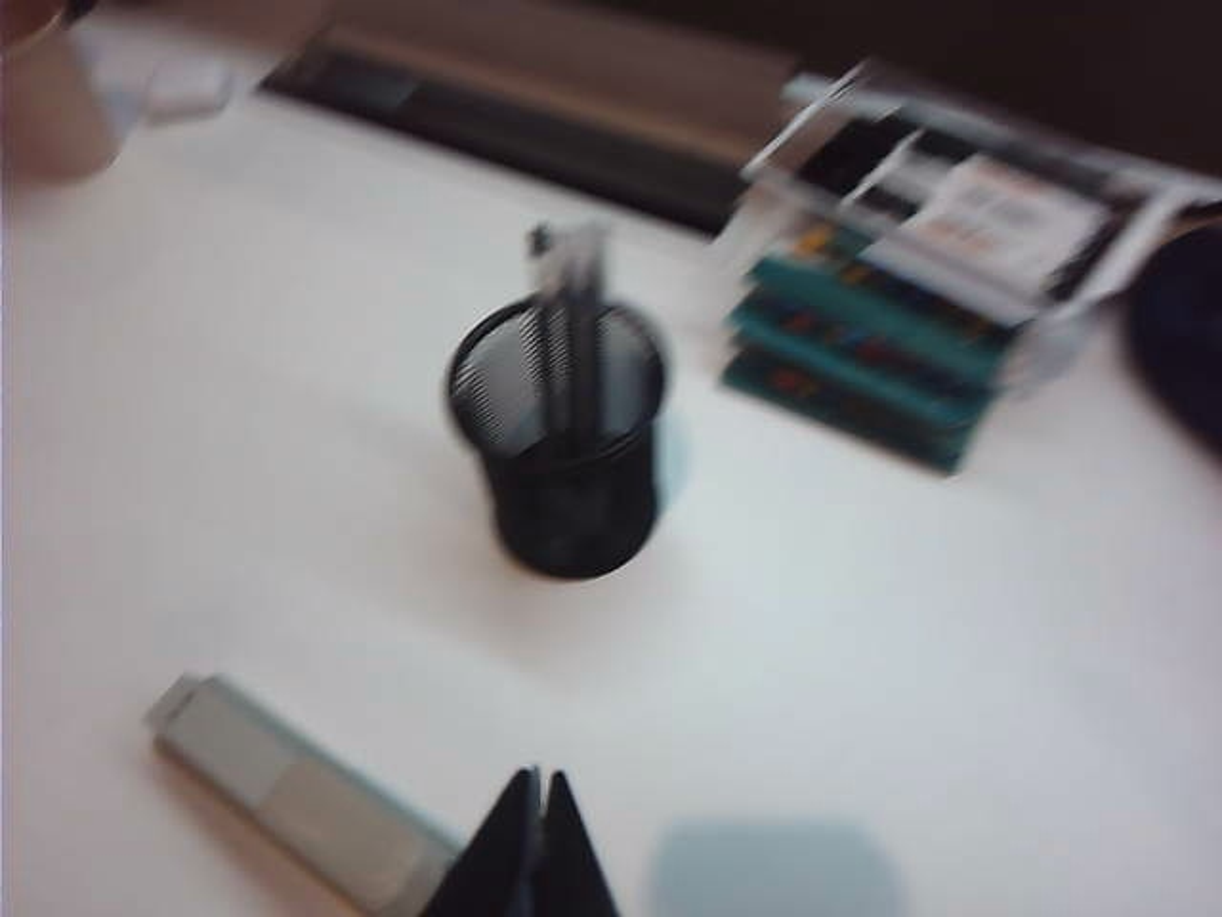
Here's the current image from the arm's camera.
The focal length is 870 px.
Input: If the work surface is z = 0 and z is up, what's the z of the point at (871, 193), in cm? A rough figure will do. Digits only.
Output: 8
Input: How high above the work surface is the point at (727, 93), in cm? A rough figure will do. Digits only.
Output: 3
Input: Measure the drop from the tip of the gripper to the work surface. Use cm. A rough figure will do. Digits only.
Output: 27
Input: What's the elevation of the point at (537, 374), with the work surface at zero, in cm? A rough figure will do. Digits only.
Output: 8
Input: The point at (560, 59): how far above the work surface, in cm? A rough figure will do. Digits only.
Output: 2
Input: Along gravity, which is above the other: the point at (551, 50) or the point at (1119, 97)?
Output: point at (1119, 97)
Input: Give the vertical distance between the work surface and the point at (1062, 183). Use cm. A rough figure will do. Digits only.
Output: 8
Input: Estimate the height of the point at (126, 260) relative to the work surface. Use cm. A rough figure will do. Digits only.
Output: 0
